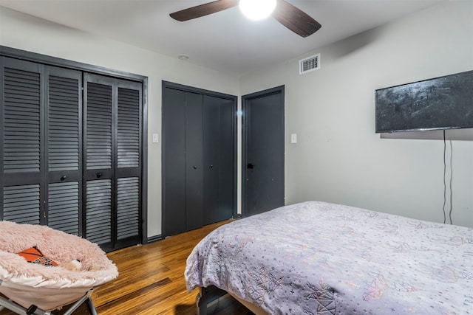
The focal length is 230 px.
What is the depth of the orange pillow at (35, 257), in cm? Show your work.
Edges: (17, 253), (58, 265)
Real size ≈ 26.5 cm
Size in pixels = √((58 − 17)² + (265 − 253)²) = 43 px
Depth = focal length × real size ÷ size in pixels = 230 × 26.5 ÷ 43 = 141.7 cm
